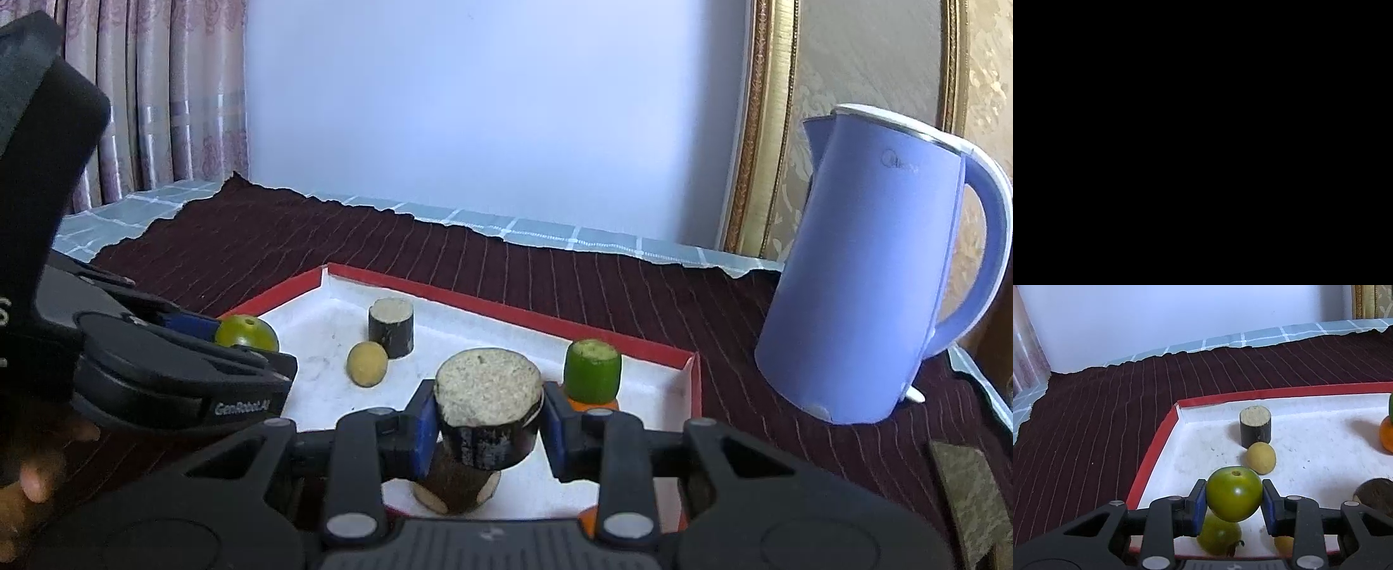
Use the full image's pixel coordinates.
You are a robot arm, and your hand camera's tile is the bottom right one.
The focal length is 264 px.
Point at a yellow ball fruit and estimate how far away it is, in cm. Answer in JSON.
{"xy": [1260, 457], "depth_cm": 23.6}
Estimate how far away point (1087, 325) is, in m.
0.83
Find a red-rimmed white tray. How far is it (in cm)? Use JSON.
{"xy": [1156, 456], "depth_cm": 25.5}
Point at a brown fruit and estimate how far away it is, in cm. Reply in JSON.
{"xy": [1379, 496], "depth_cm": 17.4}
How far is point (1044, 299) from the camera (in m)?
0.75
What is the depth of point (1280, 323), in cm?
79.2
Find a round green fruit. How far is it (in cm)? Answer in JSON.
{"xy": [1234, 493], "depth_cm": 12.6}
